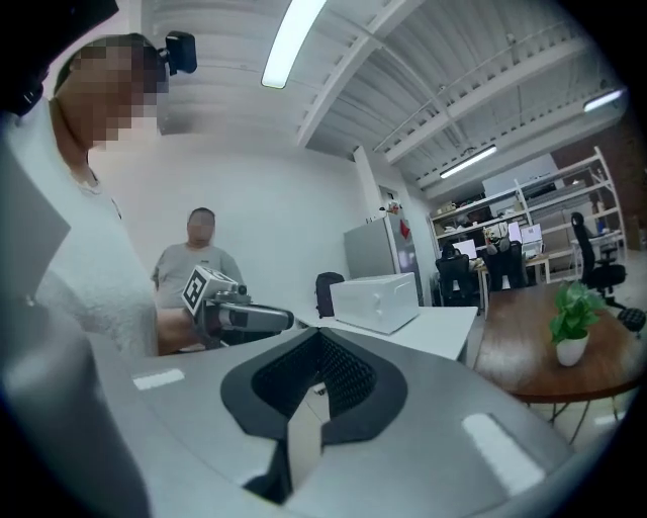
**Question:** distance camera the spot at pixel (285, 172)
Report lengths in m. No need to be exact.
**Answer:** 1.5

**Question:** Quick one: depth of the spot at pixel (222, 196) (m)? No need to be exact.
**Answer:** 1.2

**Question:** Can you tell how far the spot at pixel (286, 125) is from the camera (m)? No need to be exact.
**Answer:** 1.6

**Question:** What's the camera's distance to the spot at pixel (271, 219) (m)? No need to be exact.
**Answer:** 1.3

**Question:** depth of the spot at pixel (390, 131)
Report lengths in m. No need to be exact.
**Answer:** 1.8

**Question:** Could you estimate how far the spot at pixel (390, 171) is from the camera (m)? No need to be exact.
**Answer:** 2.2

